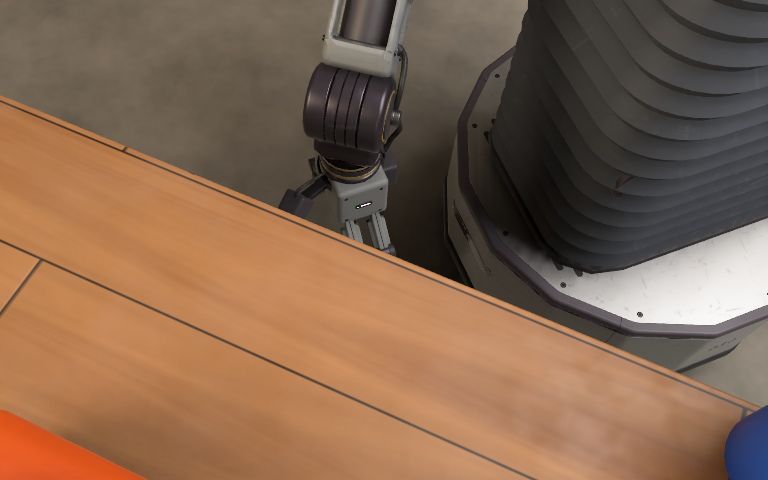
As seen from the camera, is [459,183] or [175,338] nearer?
[175,338]

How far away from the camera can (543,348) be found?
1.297ft

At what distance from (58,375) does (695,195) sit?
0.77m

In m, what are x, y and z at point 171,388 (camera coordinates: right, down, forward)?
(-0.109, 0.076, 0.377)

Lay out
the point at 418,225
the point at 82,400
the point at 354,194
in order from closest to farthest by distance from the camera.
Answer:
the point at 82,400
the point at 354,194
the point at 418,225

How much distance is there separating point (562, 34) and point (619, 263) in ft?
1.17

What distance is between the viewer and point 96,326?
0.39 meters

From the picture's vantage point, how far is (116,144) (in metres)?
0.45

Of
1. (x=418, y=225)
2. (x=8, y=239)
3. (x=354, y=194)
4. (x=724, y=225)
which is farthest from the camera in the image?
(x=418, y=225)

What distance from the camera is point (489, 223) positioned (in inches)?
42.62

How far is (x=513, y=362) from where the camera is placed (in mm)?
391

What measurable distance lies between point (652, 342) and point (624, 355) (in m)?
0.70

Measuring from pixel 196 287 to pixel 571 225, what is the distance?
0.67 metres

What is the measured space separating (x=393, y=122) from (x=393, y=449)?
376 millimetres

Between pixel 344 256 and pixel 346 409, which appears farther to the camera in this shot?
pixel 344 256

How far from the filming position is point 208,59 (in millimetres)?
1540

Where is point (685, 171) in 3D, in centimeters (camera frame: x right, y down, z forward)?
(34.0, -7.7, 83.1)

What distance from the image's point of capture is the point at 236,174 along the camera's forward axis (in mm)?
1408

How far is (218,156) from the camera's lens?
1.43 metres

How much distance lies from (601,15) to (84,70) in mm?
1131

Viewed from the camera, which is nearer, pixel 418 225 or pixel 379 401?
pixel 379 401

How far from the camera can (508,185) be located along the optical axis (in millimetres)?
1104

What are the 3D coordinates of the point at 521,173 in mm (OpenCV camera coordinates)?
(196, -95, 1052)
